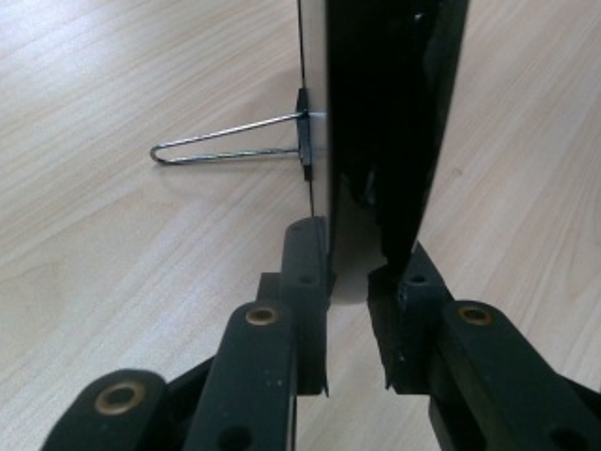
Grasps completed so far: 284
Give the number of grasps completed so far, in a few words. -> 284 grasps
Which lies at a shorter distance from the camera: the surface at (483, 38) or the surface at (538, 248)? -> The surface at (538, 248).
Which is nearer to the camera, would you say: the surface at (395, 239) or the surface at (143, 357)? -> Looks like the surface at (395, 239).
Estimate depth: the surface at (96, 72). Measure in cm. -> Looks like 21.8 cm.
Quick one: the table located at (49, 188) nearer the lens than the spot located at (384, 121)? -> No
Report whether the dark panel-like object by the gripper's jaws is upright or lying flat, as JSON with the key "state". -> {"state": "upright"}
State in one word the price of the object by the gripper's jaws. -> Unknown
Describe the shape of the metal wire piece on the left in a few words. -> A narrow loop with a rounded end
